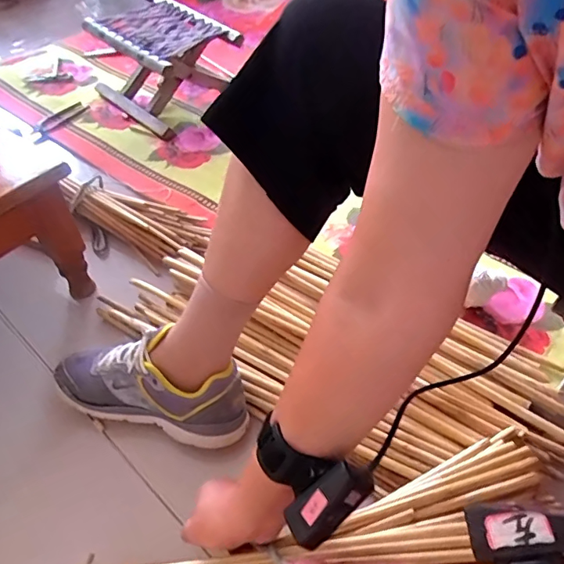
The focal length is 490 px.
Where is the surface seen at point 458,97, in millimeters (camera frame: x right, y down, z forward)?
(81, -85, 225)

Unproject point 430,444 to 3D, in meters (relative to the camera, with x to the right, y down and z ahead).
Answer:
(0.171, 0.188, 0.553)

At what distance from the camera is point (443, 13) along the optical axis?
0.685ft

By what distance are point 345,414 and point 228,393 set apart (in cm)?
23.3

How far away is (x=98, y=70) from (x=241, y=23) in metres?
0.450

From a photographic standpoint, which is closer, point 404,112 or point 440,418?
point 404,112

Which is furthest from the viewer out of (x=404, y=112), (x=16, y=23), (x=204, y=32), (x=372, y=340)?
(x=16, y=23)

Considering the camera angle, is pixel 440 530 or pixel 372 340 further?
pixel 440 530

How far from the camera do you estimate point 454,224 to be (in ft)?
0.903

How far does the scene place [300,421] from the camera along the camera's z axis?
372 millimetres

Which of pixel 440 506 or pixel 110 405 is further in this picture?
pixel 110 405

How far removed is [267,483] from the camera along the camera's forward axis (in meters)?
0.410

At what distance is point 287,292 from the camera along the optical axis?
685 mm

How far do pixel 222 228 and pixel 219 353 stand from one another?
146 millimetres

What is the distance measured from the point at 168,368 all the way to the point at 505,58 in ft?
1.519

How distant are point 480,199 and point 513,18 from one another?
9.3cm

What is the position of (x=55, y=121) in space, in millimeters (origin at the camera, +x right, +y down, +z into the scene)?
(-482, -340, 1049)

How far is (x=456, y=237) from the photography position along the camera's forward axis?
0.920ft

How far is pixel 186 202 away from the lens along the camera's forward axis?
2.927 feet

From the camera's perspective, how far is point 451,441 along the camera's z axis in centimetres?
55.1

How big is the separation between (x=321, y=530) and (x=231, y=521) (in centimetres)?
10.2

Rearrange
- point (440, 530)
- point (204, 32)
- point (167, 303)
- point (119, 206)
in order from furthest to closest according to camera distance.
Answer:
point (204, 32), point (119, 206), point (167, 303), point (440, 530)

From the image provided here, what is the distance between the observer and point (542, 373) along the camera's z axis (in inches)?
25.28
